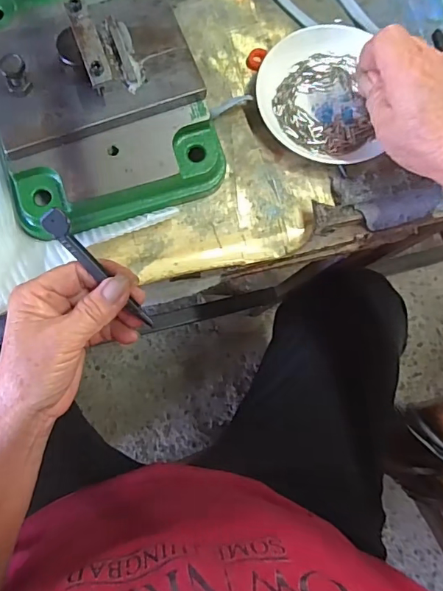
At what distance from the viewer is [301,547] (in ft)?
0.985

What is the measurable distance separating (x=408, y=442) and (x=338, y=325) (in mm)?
163

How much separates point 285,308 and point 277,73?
0.268 metres

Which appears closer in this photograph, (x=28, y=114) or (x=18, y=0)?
(x=28, y=114)

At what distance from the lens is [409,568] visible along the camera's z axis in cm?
84.3

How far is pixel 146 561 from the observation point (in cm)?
28.4

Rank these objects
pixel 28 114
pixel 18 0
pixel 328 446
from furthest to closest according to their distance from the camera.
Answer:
pixel 328 446 > pixel 18 0 > pixel 28 114

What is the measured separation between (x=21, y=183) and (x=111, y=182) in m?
0.068

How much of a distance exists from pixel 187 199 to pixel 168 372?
0.548m

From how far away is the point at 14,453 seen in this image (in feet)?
0.877

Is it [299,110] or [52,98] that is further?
[299,110]

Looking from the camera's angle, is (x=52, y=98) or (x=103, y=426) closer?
(x=52, y=98)

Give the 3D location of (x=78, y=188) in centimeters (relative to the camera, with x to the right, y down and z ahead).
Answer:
(-10.3, -7.7, 31.0)

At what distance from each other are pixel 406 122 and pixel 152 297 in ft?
0.687

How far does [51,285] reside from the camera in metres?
0.273

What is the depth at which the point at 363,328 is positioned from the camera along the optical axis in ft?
1.557

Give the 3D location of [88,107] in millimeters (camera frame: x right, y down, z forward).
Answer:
(-96, -135, 308)

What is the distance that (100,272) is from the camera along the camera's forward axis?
283mm

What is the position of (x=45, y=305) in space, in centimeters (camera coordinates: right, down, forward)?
(-11.1, 0.5, 27.3)

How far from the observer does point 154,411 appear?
0.840 meters

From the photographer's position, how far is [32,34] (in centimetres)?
31.2

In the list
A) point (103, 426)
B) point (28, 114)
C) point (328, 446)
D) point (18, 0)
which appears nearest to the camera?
point (28, 114)

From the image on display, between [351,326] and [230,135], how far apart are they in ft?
0.716
